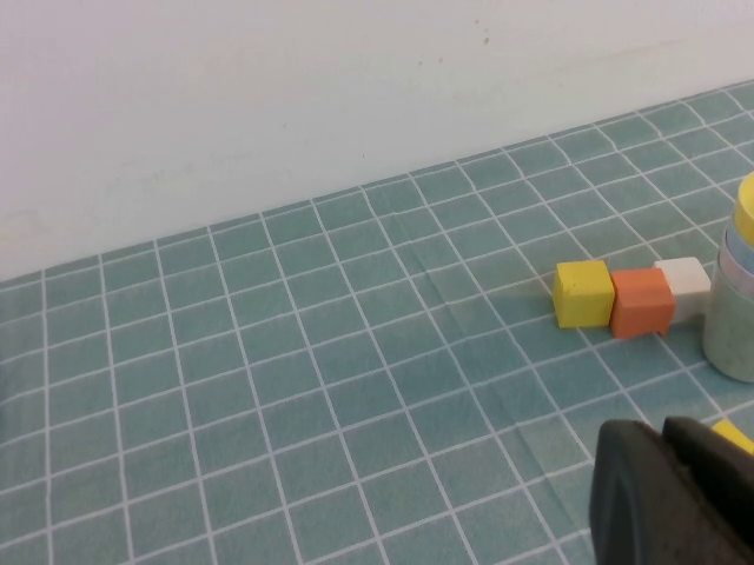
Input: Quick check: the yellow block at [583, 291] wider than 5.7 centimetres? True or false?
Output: false
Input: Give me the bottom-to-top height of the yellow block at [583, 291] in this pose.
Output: 3.8 centimetres
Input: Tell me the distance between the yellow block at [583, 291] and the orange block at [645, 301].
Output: 4.1 centimetres
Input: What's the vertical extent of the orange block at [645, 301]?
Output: 3.9 centimetres
